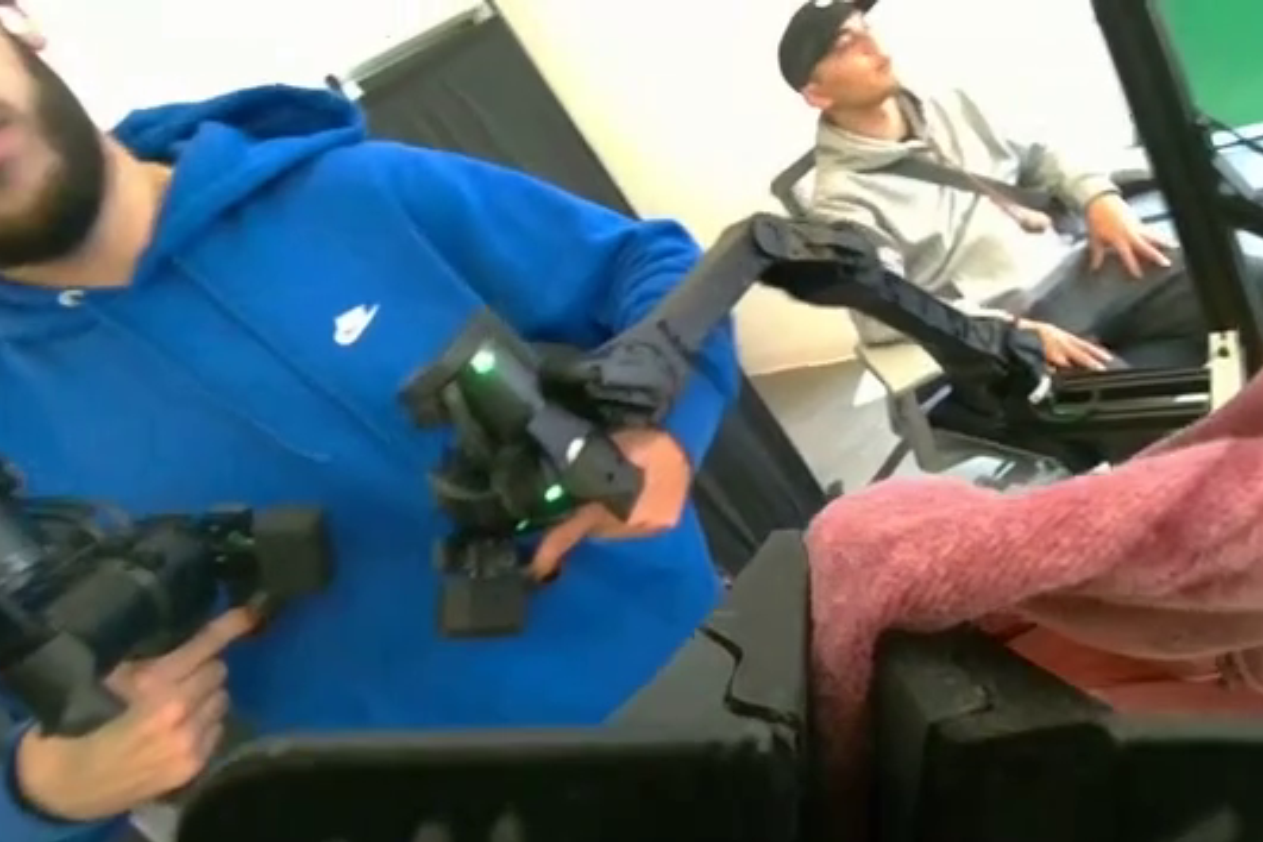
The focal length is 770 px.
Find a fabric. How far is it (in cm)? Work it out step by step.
Position in the image: (957, 241)
Edges: (826, 121), (1060, 258)
Apparent span = √((1060 − 826)² + (258 − 121)²) = 271 px
Real span ≈ 57.9 cm
Distance from the camera = focal length × real span ÷ apparent span = 770 × 57.9 ÷ 271 = 164.5 cm
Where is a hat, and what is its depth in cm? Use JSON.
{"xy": [814, 36], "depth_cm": 152.9}
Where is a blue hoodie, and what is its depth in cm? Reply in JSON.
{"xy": [179, 393], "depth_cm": 60.7}
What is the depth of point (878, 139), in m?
1.62
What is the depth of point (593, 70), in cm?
251.9
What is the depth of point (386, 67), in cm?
204.1
